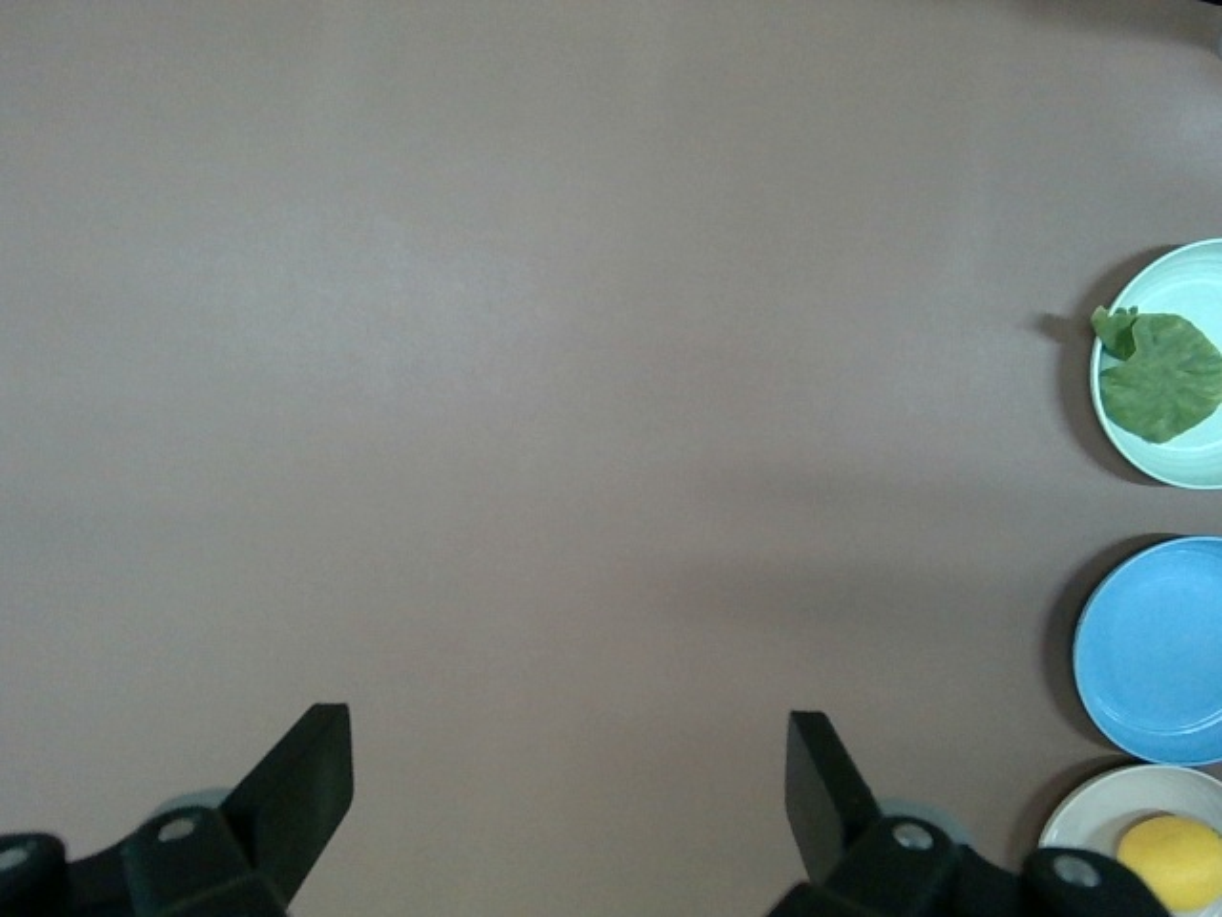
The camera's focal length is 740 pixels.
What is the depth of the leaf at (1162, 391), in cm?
61.3
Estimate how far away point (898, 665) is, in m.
0.634
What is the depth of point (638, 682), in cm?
63.3
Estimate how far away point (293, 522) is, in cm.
61.5
